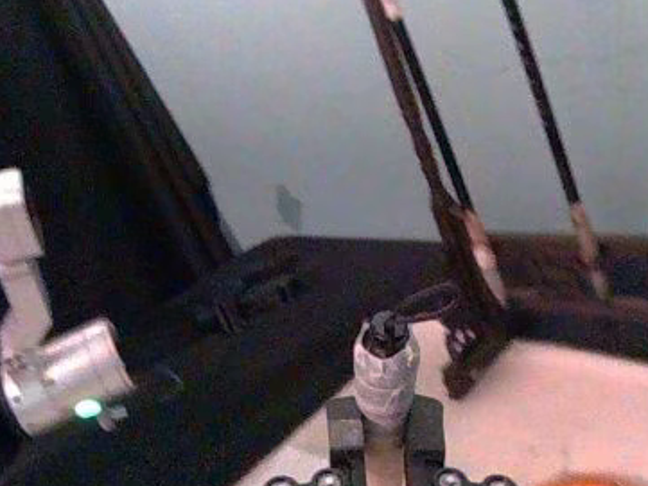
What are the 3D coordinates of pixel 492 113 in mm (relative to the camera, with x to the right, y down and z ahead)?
(157, -120, 644)

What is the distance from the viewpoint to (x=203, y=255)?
1.152 m

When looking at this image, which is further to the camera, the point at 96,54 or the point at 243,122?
the point at 96,54

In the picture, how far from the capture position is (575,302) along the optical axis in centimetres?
45.8

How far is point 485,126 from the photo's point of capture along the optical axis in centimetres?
65.7

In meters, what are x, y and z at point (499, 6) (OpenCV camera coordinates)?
(0.147, -0.198, 0.572)

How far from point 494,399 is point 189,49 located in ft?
2.175

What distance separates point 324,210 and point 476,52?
1.225 feet

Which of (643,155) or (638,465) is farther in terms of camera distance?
(643,155)

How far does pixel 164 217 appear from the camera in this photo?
111.9cm

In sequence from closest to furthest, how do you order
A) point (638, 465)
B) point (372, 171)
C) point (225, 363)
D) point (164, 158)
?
1. point (638, 465)
2. point (225, 363)
3. point (372, 171)
4. point (164, 158)

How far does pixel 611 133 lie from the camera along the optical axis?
0.565 metres

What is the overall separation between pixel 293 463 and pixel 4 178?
288mm

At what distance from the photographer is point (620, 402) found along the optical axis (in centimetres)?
44.7

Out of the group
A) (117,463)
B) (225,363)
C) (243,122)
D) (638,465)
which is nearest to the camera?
(638,465)

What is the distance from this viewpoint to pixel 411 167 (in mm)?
764

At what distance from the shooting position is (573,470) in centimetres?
41.5

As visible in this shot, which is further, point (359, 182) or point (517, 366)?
point (359, 182)

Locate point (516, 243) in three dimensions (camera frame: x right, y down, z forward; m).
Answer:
(0.129, 0.000, 0.471)

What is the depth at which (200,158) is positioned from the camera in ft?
3.643

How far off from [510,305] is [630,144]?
0.585ft

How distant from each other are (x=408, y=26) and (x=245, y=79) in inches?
12.06

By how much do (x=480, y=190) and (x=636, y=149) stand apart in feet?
0.592
